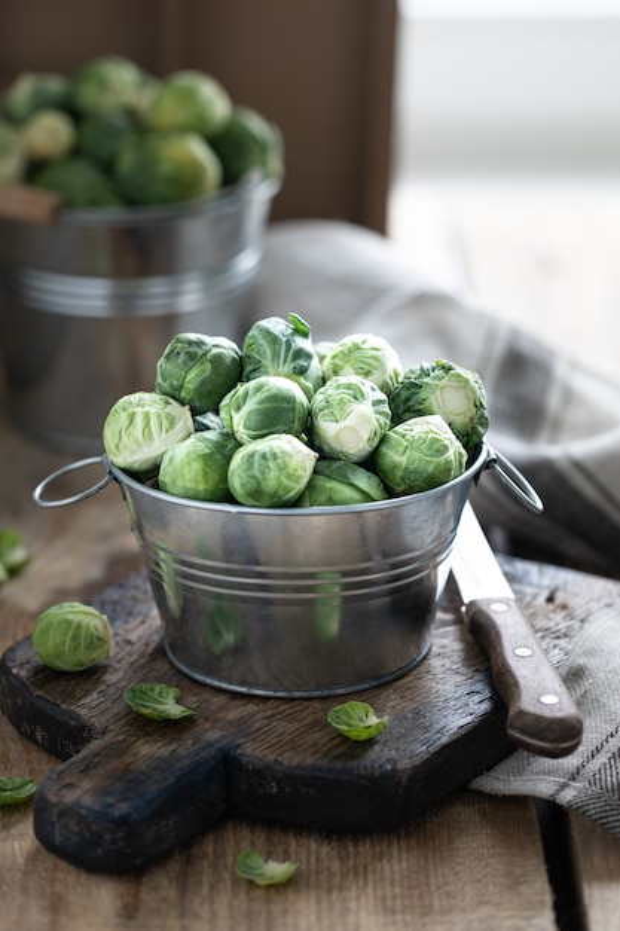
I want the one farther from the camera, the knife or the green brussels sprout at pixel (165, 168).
the green brussels sprout

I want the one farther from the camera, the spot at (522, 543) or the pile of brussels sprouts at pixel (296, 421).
the spot at (522, 543)

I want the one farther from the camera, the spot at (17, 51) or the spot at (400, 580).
the spot at (17, 51)

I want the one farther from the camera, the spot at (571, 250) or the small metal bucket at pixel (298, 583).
the spot at (571, 250)

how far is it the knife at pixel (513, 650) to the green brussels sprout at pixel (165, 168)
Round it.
40 centimeters

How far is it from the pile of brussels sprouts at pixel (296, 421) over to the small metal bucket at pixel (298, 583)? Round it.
6 centimeters

